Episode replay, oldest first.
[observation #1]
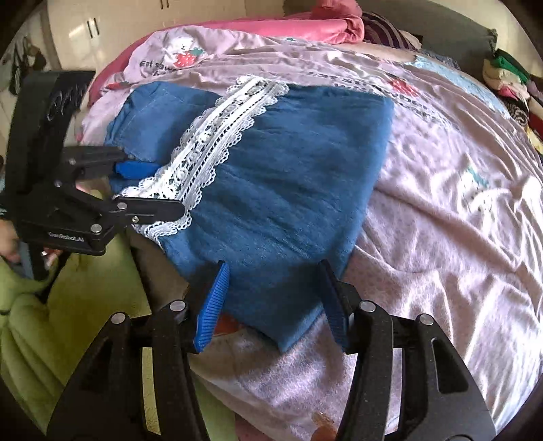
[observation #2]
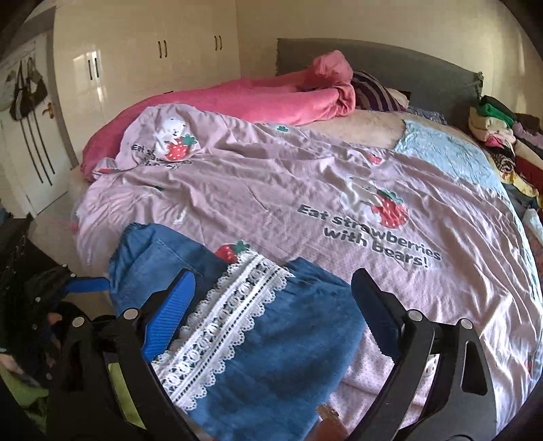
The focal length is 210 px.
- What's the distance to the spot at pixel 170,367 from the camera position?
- 6.2 inches
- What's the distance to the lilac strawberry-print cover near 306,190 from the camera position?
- 15.8 inches
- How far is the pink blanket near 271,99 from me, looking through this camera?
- 30.3 inches
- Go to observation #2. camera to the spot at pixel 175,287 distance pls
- 3.4 inches
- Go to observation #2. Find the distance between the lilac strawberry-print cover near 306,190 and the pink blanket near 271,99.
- 22.6 inches
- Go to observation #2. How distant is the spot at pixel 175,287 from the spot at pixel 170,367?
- 6.0 inches
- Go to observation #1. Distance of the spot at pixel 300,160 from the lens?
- 5.6 inches
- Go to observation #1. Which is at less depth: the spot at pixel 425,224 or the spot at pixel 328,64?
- the spot at pixel 425,224
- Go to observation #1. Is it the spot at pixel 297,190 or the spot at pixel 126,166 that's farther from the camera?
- the spot at pixel 126,166
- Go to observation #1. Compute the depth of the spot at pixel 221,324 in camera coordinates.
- 4.6 inches
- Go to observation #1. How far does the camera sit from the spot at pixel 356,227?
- 4.6 inches
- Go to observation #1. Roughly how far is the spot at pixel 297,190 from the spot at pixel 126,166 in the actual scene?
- 6.4 inches
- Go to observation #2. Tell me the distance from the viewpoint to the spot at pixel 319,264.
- 10.9 inches
